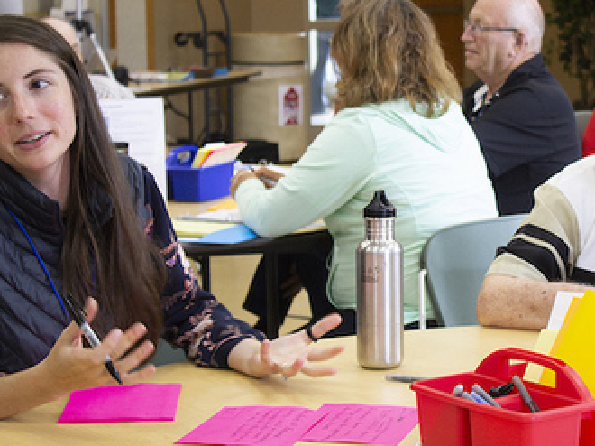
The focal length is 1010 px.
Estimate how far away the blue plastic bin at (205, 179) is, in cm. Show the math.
Endpoints: (168, 181), (234, 173)
Real size ≈ 21.3 cm
Size in pixels = sqrt((234 - 168)^2 + (181 - 173)^2) = 66 px
Depth = focal length * real size / size in pixels = 1010 * 21.3 / 66 = 326.0 cm
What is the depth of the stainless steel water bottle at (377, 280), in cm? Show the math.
Endpoints: (380, 190), (379, 370)
Real size ≈ 27.7 cm
Size in pixels = sqrt((380 - 379)^2 + (370 - 190)^2) = 180 px
Depth = focal length * real size / size in pixels = 1010 * 27.7 / 180 = 155.4 cm
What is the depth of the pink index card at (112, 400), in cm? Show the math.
Endpoints: (65, 404), (179, 401)
Real size ≈ 16.4 cm
Size in pixels = sqrt((179 - 65)^2 + (404 - 401)^2) = 114 px
Depth = focal length * real size / size in pixels = 1010 * 16.4 / 114 = 145.3 cm
